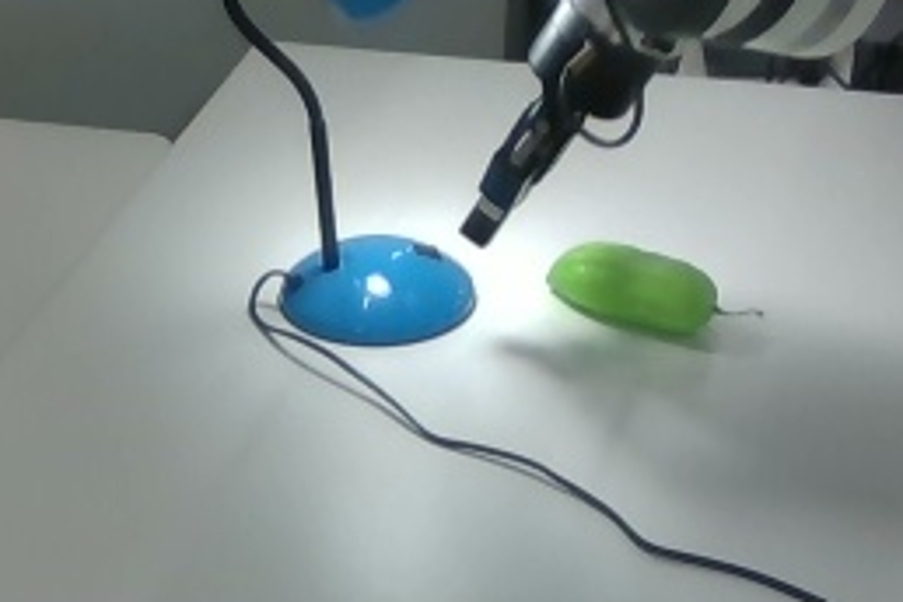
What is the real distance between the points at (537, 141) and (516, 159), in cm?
1.9
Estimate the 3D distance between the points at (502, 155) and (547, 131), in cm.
3.4
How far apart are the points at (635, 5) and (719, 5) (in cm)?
4.6
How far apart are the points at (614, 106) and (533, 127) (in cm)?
5.2
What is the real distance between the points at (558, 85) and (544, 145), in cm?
3.9
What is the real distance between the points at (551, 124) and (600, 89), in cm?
3.9
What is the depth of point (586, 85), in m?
1.332
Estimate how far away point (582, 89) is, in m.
1.334
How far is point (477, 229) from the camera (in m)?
1.436
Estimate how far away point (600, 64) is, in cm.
132.1
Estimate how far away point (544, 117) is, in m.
1.352
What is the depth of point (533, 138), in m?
1.355
